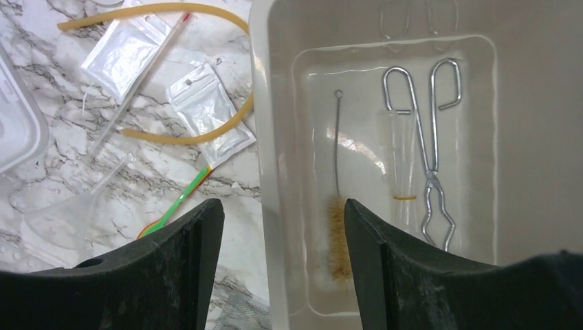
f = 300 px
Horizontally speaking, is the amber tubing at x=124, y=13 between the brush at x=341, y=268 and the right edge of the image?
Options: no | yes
no
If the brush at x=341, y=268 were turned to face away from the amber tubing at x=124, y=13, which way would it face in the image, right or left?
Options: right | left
right
